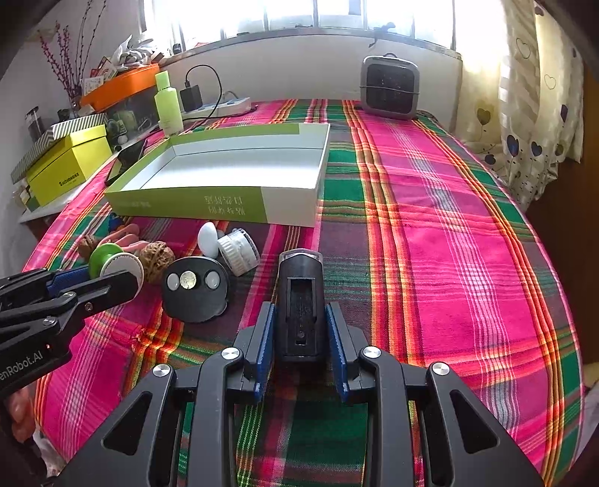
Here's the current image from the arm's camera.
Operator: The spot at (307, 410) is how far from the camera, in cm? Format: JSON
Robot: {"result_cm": 9.2}
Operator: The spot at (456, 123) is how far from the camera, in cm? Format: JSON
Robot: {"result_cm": 49.9}
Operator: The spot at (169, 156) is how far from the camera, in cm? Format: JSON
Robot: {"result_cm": 28.9}
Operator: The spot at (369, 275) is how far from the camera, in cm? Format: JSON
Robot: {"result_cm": 14.3}
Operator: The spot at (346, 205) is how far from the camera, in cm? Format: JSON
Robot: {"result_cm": 19.0}
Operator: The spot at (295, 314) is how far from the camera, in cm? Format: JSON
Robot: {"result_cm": 10.9}
